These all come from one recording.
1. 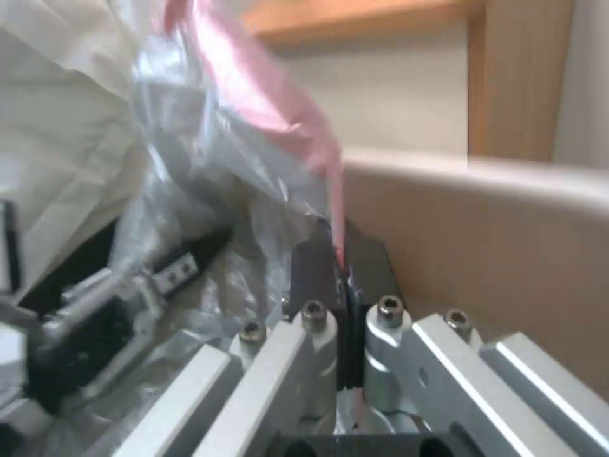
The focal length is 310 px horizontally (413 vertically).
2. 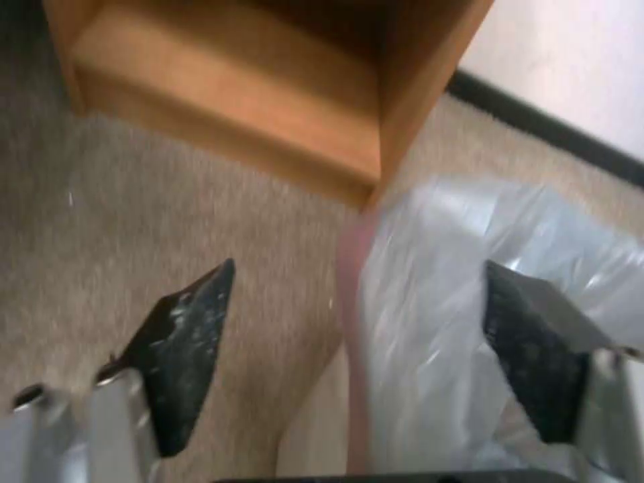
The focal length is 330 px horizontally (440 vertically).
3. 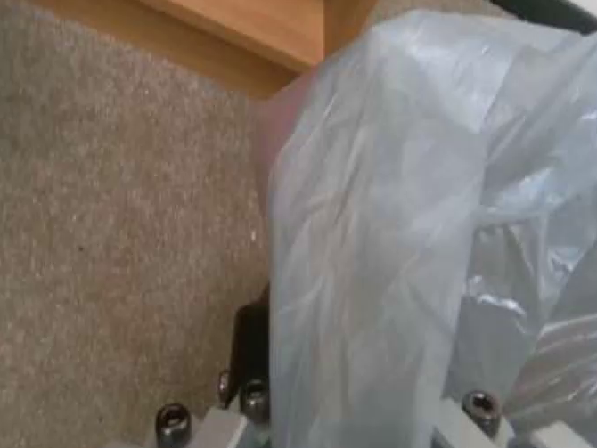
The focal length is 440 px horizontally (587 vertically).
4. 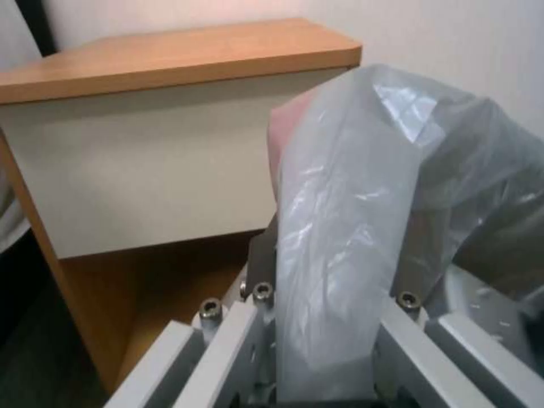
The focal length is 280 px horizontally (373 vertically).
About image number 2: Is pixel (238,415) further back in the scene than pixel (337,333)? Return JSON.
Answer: {"result": false}
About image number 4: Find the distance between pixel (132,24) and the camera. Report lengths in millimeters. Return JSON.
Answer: {"result_mm": 541}
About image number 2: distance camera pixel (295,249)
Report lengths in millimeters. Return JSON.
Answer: {"result_mm": 430}
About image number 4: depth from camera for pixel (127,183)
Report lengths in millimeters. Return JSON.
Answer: {"result_mm": 325}
